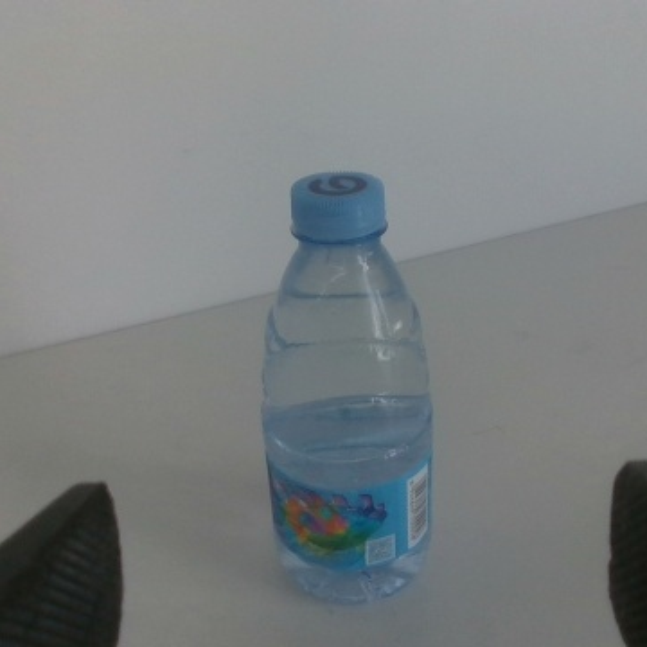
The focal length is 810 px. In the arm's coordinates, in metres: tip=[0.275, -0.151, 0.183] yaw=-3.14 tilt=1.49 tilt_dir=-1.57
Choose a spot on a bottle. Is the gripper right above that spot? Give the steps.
Bottle: at (347, 417)
Going straight down, the gripper lands: below the picture
Gap right in the picture ≈ -0.001 m
Gap up in the picture ≈ 0.157 m
Picture right, in the arm's axes = (cos(yaw), sin(yaw)) = (cos(-3.14), sin(-3.14)) = (-1.000, -0.002)
Picture up, in the arm's axes = (-sin(yaw), cos(yaw)) = (0.002, -1.000)
Move = gap right · picture right + gap up · picture up = -0.001 · (-1.000, -0.002) + 0.157 · (0.002, -1.000) = (0.001, -0.157) m
New position = tip + move = (0.275, -0.151) + (0.001, -0.157) = (0.276, -0.308) m
Distance to move = √(0.001² + (-0.157)²) = 0.157 m
Lined up (within 0.02 m)? 0.157 ≥ 0.02, so no
